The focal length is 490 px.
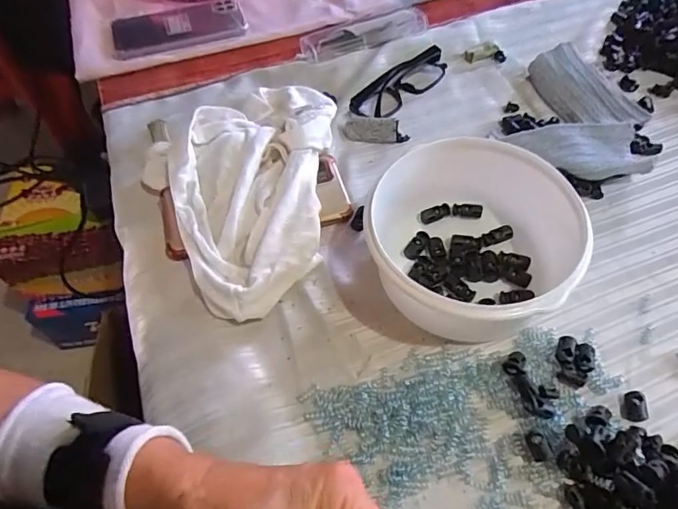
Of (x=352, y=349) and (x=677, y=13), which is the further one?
(x=677, y=13)

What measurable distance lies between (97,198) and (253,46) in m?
0.37

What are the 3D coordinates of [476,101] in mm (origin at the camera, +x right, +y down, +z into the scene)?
(158, -176, 558)

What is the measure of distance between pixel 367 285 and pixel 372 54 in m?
0.35

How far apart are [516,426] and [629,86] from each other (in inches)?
16.59

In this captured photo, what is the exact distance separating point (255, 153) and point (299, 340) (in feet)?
0.58

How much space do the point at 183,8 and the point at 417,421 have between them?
0.69 meters

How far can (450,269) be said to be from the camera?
1.368 ft

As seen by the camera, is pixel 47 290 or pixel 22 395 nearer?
pixel 22 395

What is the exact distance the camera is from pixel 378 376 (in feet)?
1.23

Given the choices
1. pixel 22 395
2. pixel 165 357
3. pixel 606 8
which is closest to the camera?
pixel 22 395

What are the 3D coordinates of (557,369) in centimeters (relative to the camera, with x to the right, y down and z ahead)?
(16.4, 8.6, 36.4)

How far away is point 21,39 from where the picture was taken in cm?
78.0

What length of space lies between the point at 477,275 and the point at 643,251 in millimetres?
153

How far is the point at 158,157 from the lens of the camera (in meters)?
0.49

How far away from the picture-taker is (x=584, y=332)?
381 mm

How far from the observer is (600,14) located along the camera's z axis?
2.085ft

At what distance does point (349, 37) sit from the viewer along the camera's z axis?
617 millimetres

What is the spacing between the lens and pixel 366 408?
1.177 feet

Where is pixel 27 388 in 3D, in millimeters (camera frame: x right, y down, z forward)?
(-189, 81, 313)

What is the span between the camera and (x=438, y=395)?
358 mm

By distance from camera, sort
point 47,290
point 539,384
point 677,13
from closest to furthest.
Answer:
point 539,384 → point 677,13 → point 47,290

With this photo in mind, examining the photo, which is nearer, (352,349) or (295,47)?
(352,349)
